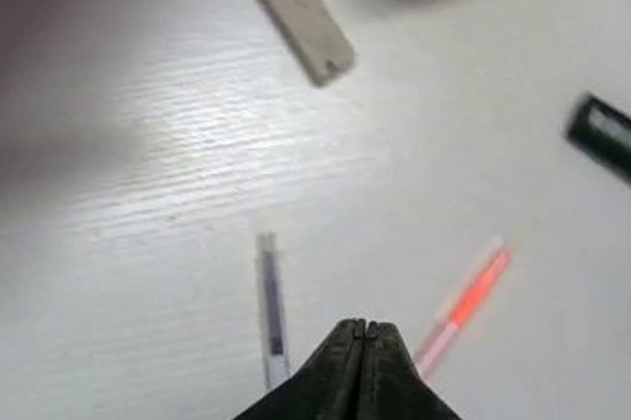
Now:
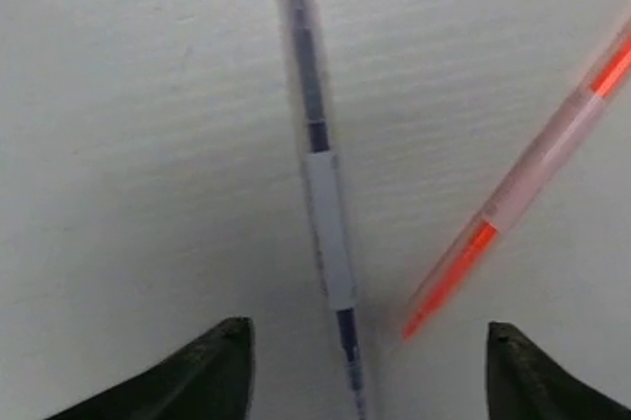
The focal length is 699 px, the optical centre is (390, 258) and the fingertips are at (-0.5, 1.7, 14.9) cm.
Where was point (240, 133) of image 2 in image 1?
[226, 344]
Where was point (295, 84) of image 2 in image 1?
[264, 313]
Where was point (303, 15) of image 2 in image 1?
[272, 272]
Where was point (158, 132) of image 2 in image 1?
[173, 342]
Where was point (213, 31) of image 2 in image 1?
[215, 280]
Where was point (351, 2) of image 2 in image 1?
[301, 266]
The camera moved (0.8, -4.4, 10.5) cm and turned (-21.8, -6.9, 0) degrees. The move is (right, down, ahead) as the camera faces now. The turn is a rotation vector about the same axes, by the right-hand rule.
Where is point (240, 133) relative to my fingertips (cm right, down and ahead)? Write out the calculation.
Same point in image 1: (226, 344)
Lens distortion: small
With the camera's turn undone = (226, 344) rotated by (21.8, 6.9, 0) degrees = (311, 74)
Shift in x = 311 - 240 = 71 px
Pixels from centre = 311 - 390 = -79 px
Depth = (focal length × move right - pixels from centre × move ahead) / shift = (699 × 0.8 - (-79) × 10.5) / 71 = (559.2 - (-829.5)) / 71 = 1388.7 / 71 = 19.6 cm
Right of the camera = (x - centre x) × depth / focal length = (240 - 390) × 19.6 / 699 = -4.2 cm
Down from the camera = (y - centre y) × depth / focal length = (133 - 258) × 19.6 / 699 = -3.5 cm
Offset = (right, down, depth) - fingertips = (-4.2, -3.5, 19.6) - (-0.5, 1.7, 14.9) = (-3.7, -5.2, 4.7) cm
If I closed now, would that point be between the fingertips? no
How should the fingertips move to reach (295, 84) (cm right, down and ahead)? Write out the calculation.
Same point in image 1: (264, 313)
Lens distortion: small
With the camera's turn undone = (264, 313) rotated by (21.8, 6.9, 0) degrees = (347, 41)
Shift in x = 347 - 295 = 52 px
Pixels from centre = 347 - 390 = -43 px
Depth = (focal length × move right - pixels from centre × move ahead) / shift = (699 × 0.8 - (-43) × 10.5) / 52 = (559.2 - (-451.5)) / 52 = 1010.7 / 52 = 19.4 cm
Right of the camera = (x - centre x) × depth / focal length = (295 - 390) × 19.4 / 699 = -2.6 cm
Down from the camera = (y - centre y) × depth / focal length = (84 - 258) × 19.4 / 699 = -4.8 cm
Offset = (right, down, depth) - fingertips = (-2.6, -4.8, 19.4) - (-0.5, 1.7, 14.9) = (-2.1, -6.5, 4.5) cm
If I closed now, would that point be between the fingertips? no
